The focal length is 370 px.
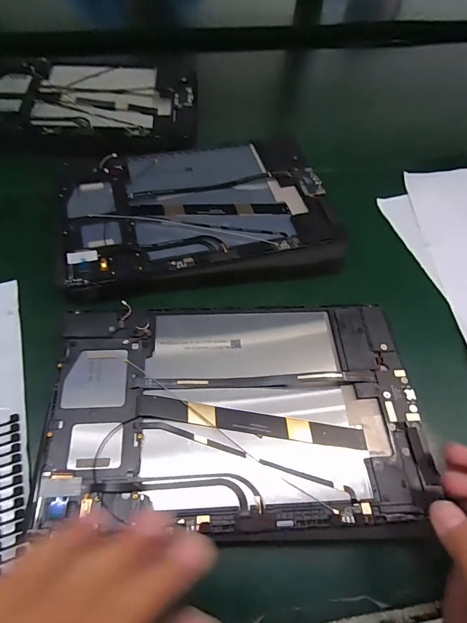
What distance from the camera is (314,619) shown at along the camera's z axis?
0.200m

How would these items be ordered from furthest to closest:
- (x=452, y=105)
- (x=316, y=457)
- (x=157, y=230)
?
(x=452, y=105) → (x=157, y=230) → (x=316, y=457)

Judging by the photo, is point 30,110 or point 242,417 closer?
point 242,417

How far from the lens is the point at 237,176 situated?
1.191 feet

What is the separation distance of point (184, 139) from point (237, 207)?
0.412 feet

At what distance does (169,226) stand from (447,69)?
2.519 feet

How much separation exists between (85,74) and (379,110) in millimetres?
703

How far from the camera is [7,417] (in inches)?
9.54

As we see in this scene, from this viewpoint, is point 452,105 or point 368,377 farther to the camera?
point 452,105

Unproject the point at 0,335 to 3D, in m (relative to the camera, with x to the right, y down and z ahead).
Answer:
(-0.183, 0.019, 0.276)

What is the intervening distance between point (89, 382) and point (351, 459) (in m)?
0.176

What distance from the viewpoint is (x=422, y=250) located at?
1.203 feet

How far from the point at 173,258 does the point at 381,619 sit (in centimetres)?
27.4

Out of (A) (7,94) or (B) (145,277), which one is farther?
(A) (7,94)

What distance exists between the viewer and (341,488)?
0.218 meters

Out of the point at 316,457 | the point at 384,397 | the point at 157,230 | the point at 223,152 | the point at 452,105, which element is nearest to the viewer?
the point at 316,457

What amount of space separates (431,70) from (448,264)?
65.8cm

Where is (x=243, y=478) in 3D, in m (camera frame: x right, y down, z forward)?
(0.006, 0.101, 0.215)

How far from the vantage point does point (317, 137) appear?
3.300 feet

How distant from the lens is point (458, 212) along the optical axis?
0.390 meters

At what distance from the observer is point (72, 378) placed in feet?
0.785

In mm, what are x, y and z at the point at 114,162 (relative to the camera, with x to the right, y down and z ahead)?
(-115, -141, 353)

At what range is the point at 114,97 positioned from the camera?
43.8cm
